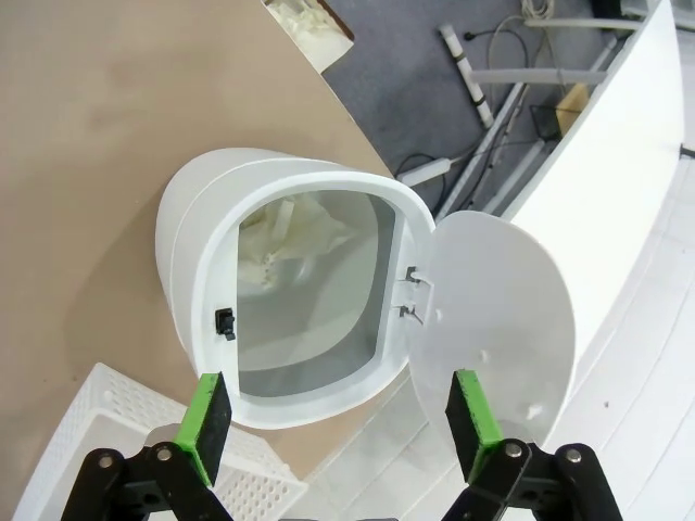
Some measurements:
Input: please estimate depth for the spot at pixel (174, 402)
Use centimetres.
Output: 29.8 centimetres
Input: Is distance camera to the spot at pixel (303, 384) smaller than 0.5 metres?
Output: Yes
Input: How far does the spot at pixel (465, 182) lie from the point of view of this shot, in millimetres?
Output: 1653 millimetres
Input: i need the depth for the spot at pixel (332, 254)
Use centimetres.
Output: 27.8 centimetres
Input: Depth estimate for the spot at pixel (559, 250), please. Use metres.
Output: 0.588 metres
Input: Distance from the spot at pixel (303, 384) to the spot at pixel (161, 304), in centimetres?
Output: 13.3 centimetres
